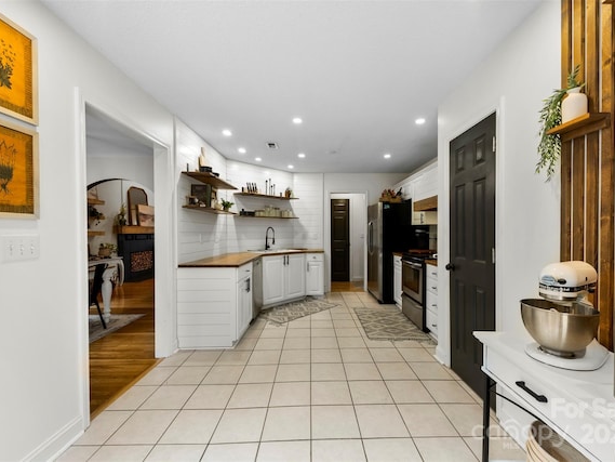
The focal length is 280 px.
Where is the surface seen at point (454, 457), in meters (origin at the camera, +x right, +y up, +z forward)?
(0.82, -1.26, 1.55)

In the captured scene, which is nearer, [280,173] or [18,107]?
[18,107]

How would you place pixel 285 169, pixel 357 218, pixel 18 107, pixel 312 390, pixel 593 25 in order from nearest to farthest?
pixel 593 25, pixel 18 107, pixel 312 390, pixel 285 169, pixel 357 218

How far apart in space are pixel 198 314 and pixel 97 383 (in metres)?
0.95

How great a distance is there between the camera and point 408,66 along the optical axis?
2102 millimetres

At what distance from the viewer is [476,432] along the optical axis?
173 cm

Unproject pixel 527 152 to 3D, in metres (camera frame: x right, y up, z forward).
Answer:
(1.32, 0.47, 1.64)

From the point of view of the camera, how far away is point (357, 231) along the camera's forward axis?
7.22 metres

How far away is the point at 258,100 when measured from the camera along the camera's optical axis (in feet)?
8.78

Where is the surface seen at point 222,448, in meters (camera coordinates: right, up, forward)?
(-0.50, -1.27, 1.67)

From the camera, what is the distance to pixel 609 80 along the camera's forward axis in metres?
1.16

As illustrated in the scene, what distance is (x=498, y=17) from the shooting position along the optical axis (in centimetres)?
162

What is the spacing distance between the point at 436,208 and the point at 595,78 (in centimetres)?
251

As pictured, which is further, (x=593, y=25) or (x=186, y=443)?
(x=186, y=443)

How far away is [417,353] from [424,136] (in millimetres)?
2631

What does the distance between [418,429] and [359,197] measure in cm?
587

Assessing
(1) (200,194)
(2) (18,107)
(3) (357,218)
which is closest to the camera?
(2) (18,107)

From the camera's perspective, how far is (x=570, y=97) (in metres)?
1.24

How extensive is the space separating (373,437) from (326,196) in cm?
453

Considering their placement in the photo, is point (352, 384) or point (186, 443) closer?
point (186, 443)

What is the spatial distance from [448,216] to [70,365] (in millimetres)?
3005

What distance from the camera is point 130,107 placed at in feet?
7.73

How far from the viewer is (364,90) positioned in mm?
2468
